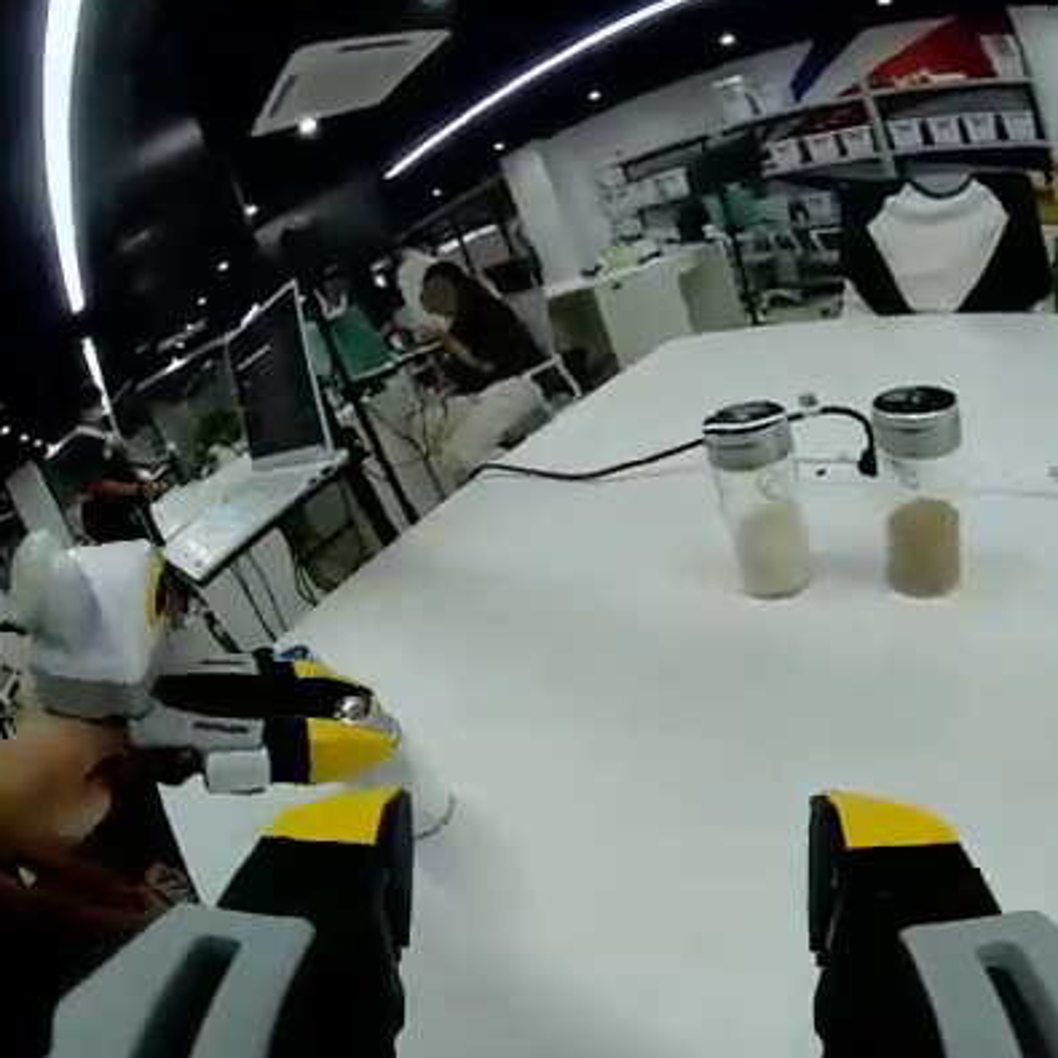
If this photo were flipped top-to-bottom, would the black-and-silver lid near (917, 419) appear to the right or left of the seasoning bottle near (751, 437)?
right

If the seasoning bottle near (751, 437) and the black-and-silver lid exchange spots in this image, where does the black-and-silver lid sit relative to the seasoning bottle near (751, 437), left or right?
left

